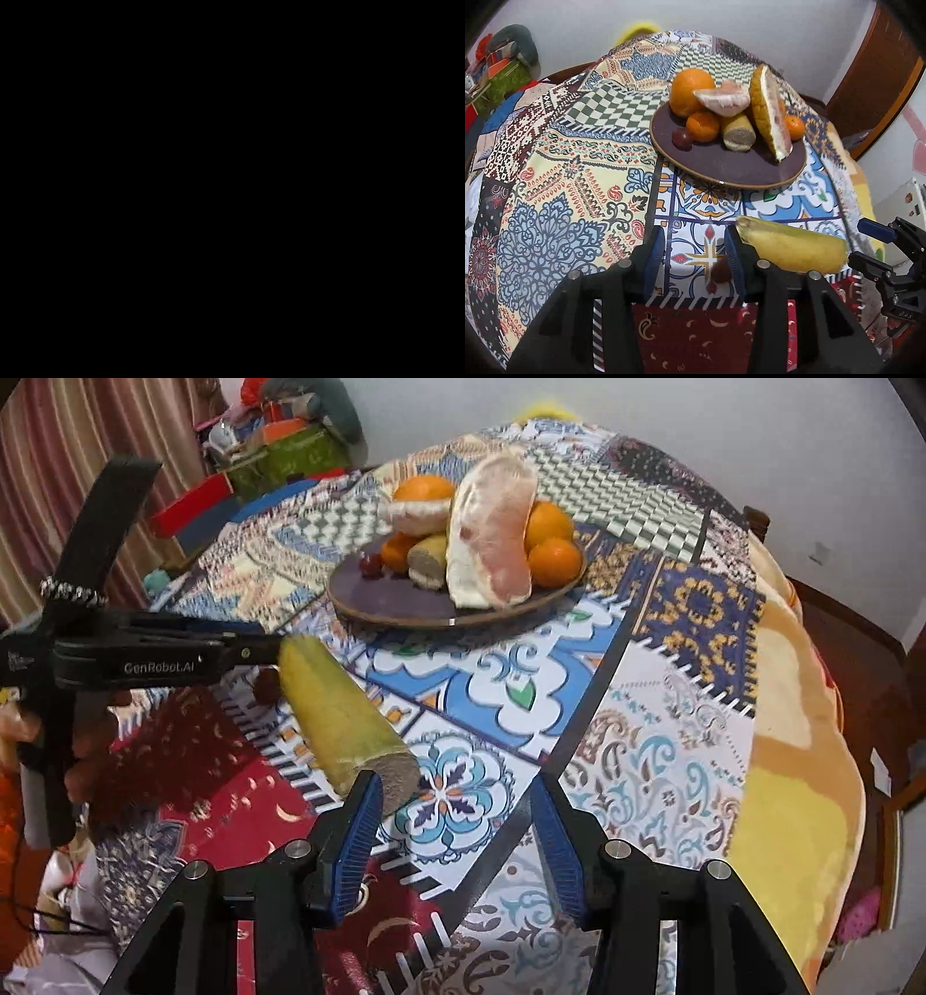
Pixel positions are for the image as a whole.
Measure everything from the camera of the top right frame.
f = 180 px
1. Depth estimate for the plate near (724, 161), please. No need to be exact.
0.18 metres
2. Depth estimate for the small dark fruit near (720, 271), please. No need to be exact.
0.13 metres
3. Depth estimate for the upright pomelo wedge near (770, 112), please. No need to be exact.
0.16 metres
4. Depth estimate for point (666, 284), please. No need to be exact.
0.11 metres
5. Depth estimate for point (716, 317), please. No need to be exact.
0.10 metres
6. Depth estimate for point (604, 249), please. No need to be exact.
0.12 metres
